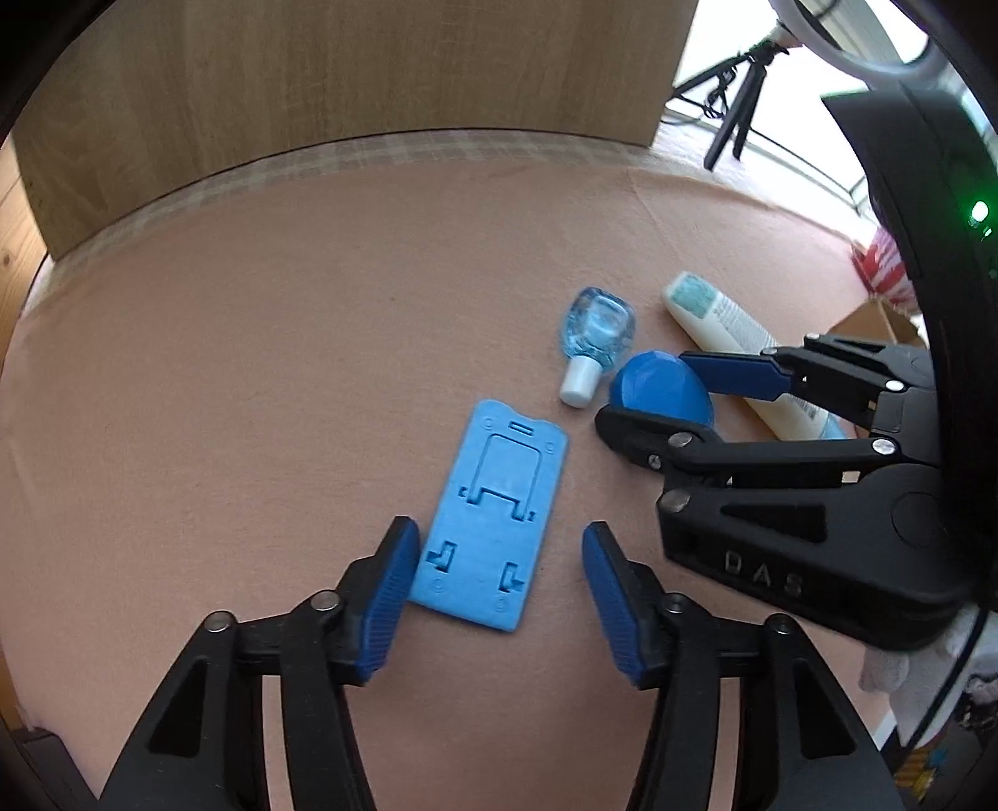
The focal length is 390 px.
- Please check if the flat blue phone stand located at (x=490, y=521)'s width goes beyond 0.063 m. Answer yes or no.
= No.
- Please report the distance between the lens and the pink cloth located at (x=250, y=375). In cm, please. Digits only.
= 13.8
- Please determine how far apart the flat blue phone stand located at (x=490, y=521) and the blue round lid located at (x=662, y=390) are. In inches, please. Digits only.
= 3.6
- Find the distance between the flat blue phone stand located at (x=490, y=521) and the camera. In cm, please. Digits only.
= 13.6
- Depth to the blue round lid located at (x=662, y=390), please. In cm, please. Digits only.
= 15.7
